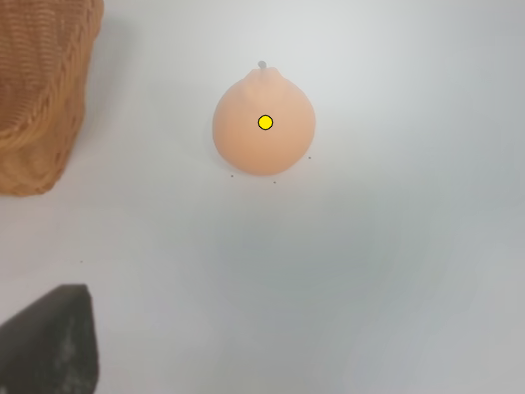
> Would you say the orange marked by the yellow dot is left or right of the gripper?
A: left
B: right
A: left
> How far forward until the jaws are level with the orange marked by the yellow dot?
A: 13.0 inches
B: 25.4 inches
A: 13.0 inches
